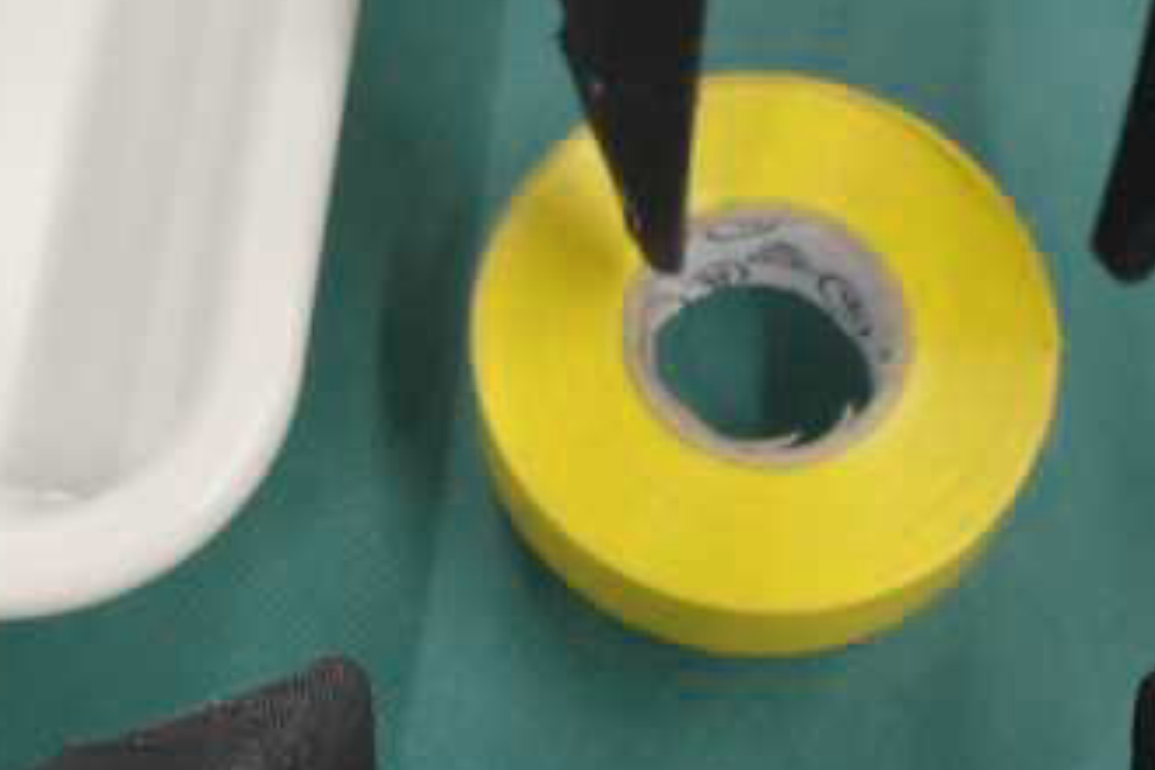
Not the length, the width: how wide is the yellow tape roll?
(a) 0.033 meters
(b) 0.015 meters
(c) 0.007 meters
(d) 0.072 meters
d
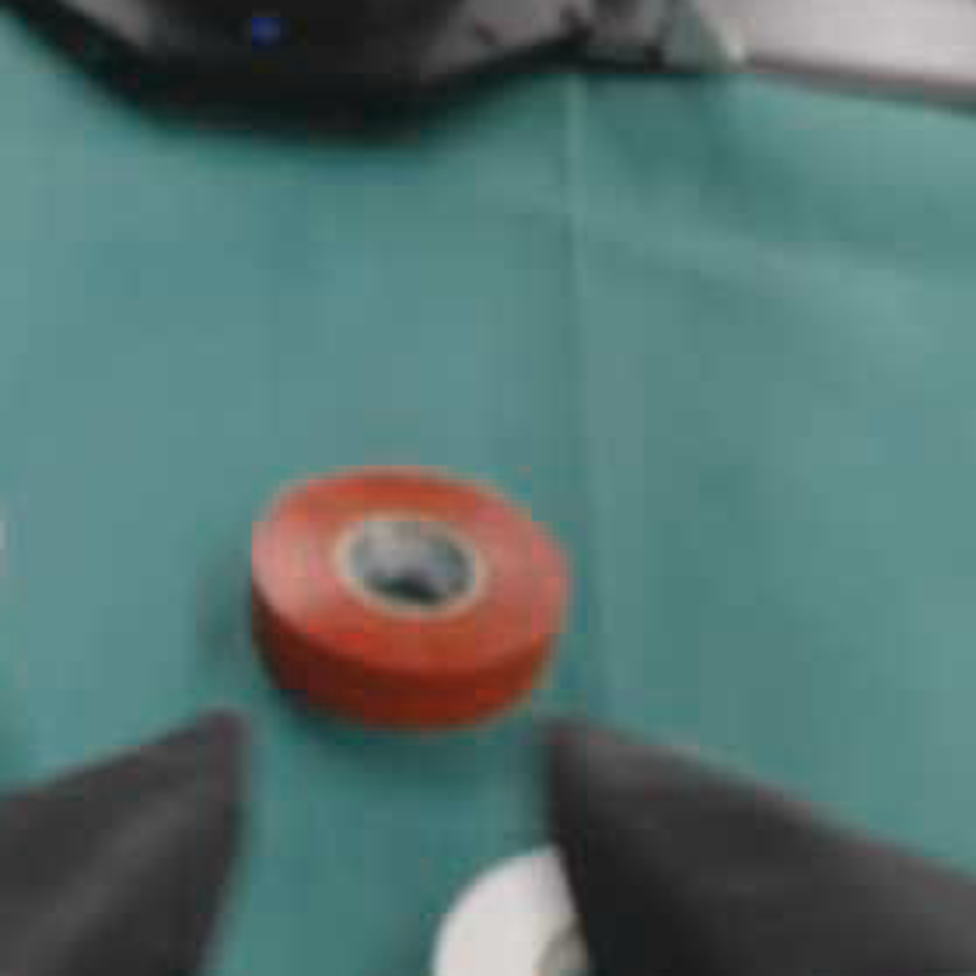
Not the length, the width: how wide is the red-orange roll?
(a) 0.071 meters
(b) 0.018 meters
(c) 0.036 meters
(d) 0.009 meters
a
